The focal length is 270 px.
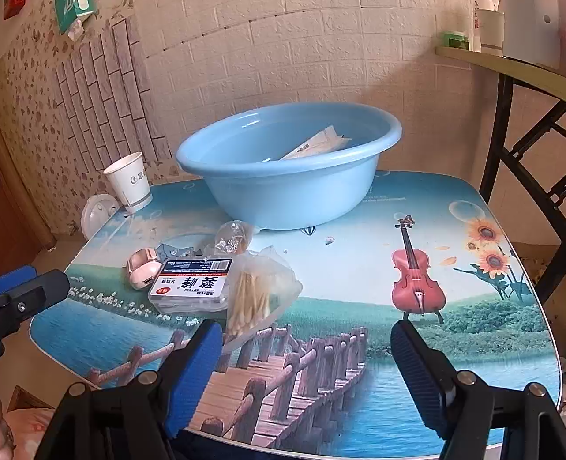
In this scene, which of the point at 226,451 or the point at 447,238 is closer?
the point at 226,451

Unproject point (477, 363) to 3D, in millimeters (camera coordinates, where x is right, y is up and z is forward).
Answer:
(135, -92, 135)

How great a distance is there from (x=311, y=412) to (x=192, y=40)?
0.910m

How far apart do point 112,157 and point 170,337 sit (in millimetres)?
1130

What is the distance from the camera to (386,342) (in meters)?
0.169

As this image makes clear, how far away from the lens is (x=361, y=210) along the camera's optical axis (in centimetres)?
30.2

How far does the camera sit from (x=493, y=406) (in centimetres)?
4.5

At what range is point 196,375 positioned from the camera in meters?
0.080

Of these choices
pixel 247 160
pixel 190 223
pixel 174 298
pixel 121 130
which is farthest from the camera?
pixel 121 130

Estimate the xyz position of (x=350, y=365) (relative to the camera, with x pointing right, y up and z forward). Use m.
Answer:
(0.045, -0.090, 0.161)

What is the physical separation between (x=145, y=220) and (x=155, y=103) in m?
0.657

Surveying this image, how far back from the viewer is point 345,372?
0.157 metres

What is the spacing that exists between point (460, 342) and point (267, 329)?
0.486 ft

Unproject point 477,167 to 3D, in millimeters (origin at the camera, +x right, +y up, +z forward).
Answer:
(602, 209, 673)

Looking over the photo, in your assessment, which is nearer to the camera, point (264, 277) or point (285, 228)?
point (264, 277)

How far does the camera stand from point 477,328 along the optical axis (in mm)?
157

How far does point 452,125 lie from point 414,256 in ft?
2.065

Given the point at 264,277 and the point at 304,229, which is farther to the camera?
the point at 304,229

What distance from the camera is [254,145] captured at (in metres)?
0.395

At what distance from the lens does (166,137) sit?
35.01 inches

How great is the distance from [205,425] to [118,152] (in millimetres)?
1170

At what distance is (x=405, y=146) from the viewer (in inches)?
28.14

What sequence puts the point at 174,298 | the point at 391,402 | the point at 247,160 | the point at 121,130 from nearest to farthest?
the point at 391,402 → the point at 174,298 → the point at 247,160 → the point at 121,130
